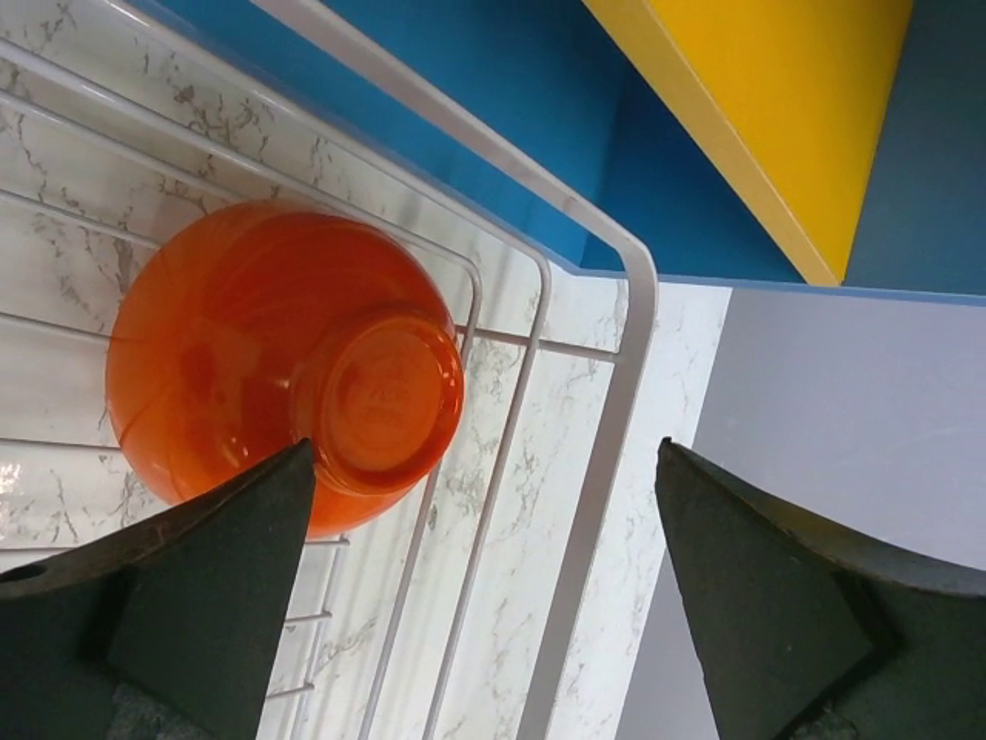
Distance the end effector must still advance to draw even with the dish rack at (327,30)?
2.7 centimeters.

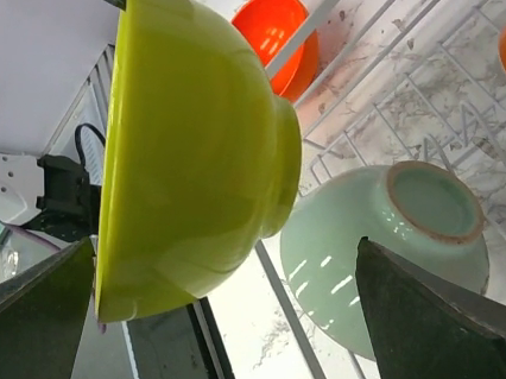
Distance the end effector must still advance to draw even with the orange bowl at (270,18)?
30.9 centimeters.

